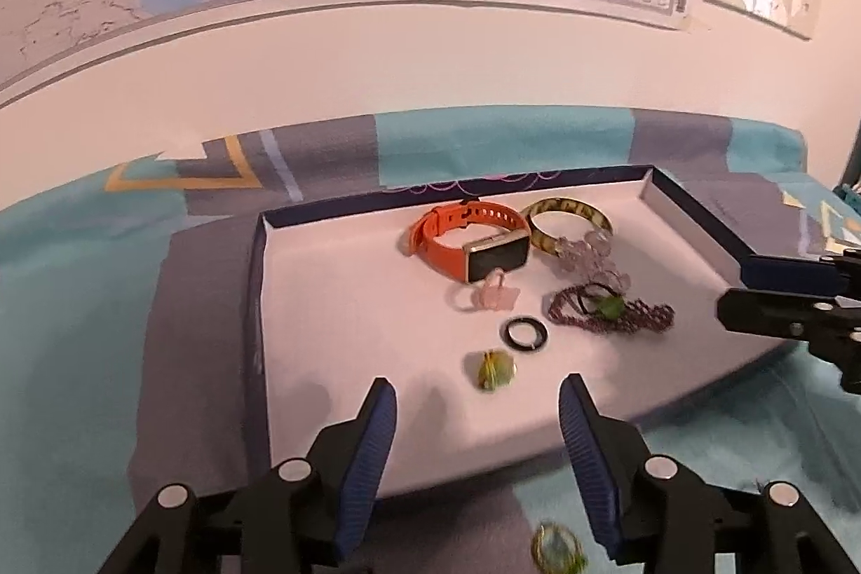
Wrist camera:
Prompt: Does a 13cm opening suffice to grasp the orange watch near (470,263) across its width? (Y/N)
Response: Y

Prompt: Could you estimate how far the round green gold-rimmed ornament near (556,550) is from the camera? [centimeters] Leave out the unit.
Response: 13.9

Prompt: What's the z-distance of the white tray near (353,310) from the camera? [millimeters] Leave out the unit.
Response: 224

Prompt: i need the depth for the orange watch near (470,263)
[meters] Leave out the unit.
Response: 0.236

